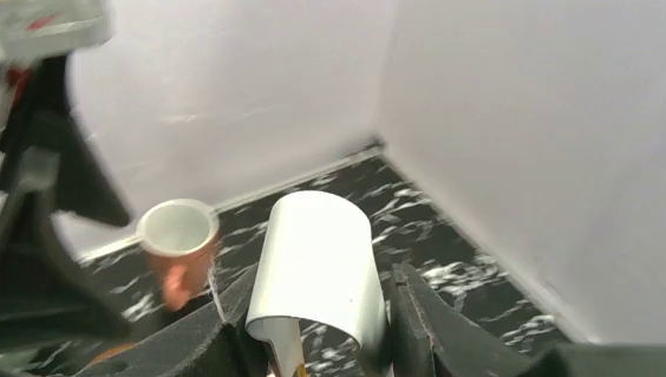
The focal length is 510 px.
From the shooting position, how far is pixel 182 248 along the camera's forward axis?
0.627 m

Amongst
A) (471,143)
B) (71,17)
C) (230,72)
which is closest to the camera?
(71,17)

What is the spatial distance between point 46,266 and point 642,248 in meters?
0.596

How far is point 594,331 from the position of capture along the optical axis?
2.125 ft

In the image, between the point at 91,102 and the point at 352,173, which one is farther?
the point at 352,173

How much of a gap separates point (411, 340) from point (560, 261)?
0.655 m

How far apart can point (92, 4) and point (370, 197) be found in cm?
62.3

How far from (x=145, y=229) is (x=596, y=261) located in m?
0.542

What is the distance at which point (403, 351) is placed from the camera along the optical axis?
104mm

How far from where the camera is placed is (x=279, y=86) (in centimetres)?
73.1

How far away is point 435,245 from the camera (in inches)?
29.11

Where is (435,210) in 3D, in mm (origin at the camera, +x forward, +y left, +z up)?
(793, -160, -35)

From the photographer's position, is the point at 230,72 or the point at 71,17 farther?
the point at 230,72

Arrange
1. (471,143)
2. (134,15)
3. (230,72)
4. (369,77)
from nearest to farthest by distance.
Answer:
1. (134,15)
2. (230,72)
3. (471,143)
4. (369,77)

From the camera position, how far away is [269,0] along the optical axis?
0.635 m

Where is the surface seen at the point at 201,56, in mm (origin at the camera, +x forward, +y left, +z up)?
(628, 156, 157)

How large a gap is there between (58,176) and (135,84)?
12.71 inches

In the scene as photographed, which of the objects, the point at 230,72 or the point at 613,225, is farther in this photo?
the point at 230,72

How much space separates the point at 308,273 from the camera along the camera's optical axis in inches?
4.61

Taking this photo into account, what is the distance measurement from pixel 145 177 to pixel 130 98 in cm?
12.3

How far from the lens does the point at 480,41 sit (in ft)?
2.208

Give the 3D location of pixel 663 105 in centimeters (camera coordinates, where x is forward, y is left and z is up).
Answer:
(51.4, -34.2, 8.6)

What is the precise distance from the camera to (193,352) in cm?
8.1
